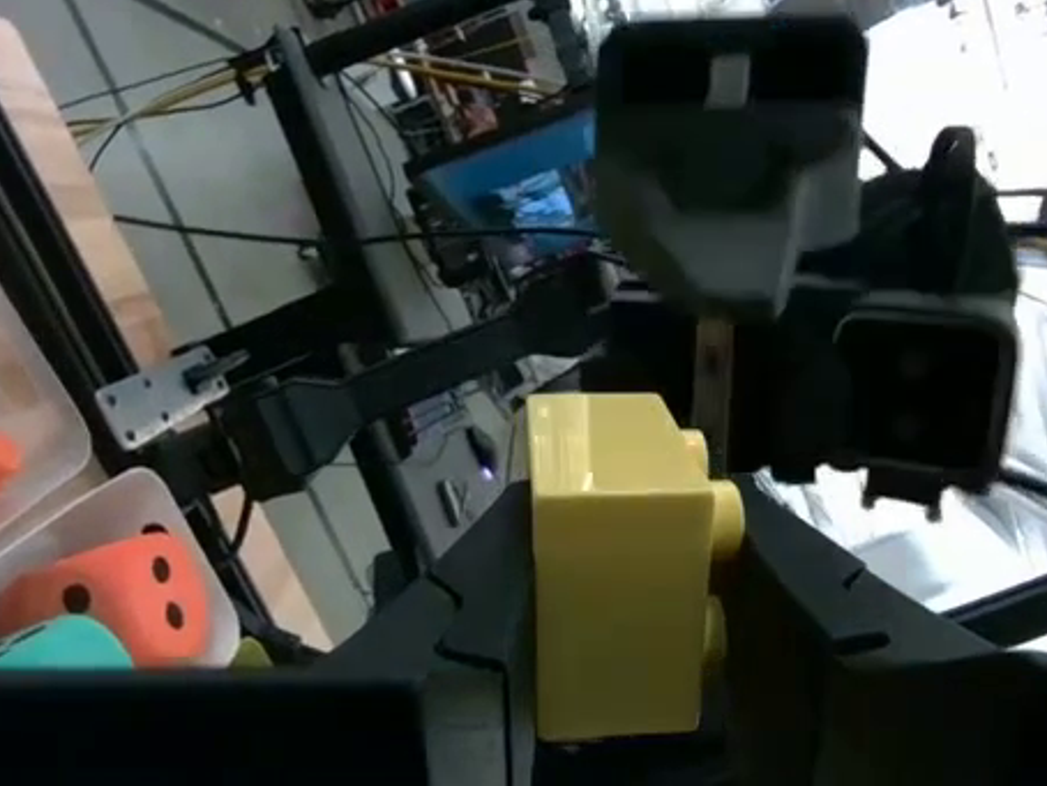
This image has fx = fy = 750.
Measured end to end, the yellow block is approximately 4 centimetres.
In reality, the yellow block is 2 centimetres wide.
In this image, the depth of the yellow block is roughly 8 centimetres.
